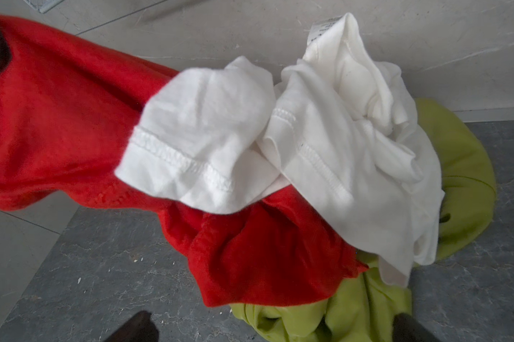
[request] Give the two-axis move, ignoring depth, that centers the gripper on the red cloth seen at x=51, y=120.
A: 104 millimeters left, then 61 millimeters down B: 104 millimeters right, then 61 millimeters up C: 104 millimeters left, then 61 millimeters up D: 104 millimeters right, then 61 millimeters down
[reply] C
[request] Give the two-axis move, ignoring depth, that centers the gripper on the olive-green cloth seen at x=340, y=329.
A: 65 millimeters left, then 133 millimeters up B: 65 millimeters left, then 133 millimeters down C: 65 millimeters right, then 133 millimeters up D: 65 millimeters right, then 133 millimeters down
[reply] D
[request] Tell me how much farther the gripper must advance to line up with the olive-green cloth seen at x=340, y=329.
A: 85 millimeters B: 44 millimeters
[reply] A
